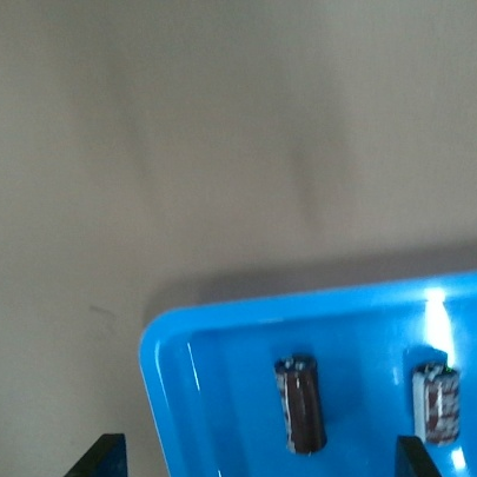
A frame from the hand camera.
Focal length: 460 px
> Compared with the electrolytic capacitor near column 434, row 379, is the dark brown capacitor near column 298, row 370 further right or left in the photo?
left
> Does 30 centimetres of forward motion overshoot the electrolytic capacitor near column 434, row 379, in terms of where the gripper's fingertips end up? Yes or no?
yes
